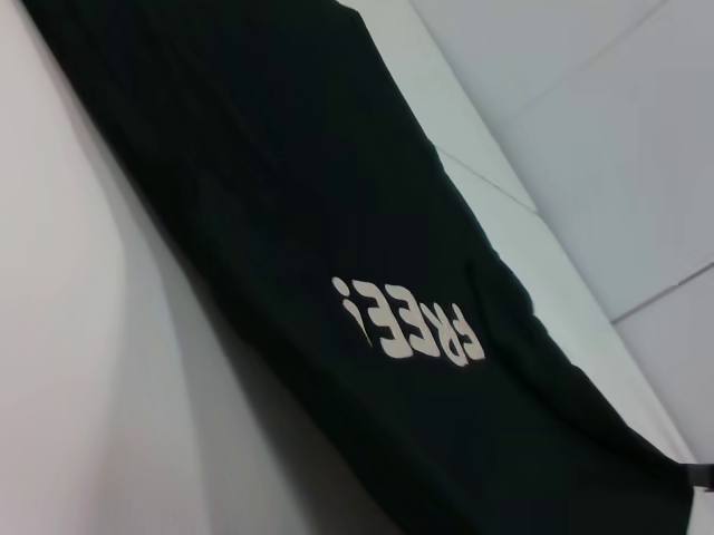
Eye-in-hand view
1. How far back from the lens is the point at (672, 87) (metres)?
1.037 metres
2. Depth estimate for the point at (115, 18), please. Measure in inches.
14.5 inches
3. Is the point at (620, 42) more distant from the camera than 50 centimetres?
yes
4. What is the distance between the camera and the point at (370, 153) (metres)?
0.566 metres
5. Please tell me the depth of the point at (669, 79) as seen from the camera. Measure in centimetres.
104.0 centimetres
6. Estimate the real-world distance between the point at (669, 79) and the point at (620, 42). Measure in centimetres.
10.5 centimetres
